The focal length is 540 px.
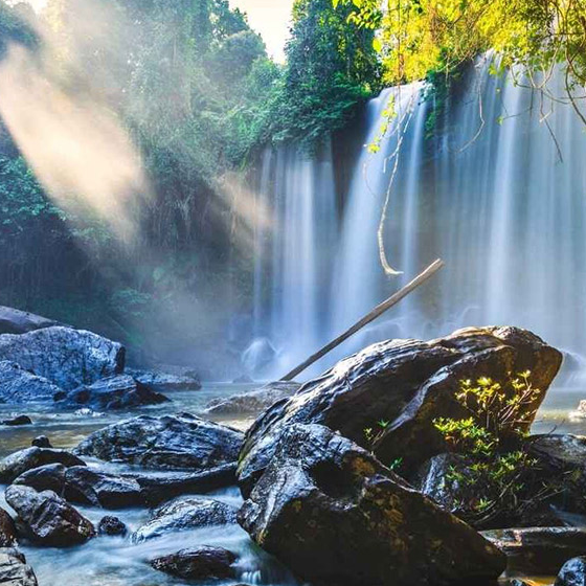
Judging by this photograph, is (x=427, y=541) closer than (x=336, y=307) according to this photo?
Yes

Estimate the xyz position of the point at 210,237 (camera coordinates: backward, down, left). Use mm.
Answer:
(-24227, -2522, 3700)

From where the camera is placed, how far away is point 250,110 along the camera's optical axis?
24582mm

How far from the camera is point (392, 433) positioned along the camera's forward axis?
4377 millimetres

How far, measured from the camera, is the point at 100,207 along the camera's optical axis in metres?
23.2

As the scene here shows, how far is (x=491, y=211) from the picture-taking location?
19275 mm

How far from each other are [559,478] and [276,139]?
19192 millimetres

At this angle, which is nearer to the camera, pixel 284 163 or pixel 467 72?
pixel 467 72

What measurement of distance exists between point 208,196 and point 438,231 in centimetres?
1006

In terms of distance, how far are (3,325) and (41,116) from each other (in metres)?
13.6

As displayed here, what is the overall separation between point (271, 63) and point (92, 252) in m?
15.4

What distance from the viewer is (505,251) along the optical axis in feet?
64.0

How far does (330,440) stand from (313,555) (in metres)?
0.67

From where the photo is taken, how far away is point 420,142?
18843mm

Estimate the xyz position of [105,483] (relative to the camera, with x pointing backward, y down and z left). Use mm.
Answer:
(-4610, 1627, 1602)

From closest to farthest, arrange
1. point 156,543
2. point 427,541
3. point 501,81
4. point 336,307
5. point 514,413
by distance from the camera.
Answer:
point 427,541
point 156,543
point 514,413
point 501,81
point 336,307

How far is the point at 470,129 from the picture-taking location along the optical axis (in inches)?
706

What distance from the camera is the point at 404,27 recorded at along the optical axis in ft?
13.8

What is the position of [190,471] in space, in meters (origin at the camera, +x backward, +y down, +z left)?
(-5.33, 1.75, 1.00)

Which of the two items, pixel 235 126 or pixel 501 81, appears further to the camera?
pixel 235 126

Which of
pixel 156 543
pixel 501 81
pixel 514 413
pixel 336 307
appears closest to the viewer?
pixel 156 543

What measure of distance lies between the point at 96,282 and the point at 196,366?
19.3ft

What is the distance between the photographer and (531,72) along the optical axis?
170 inches
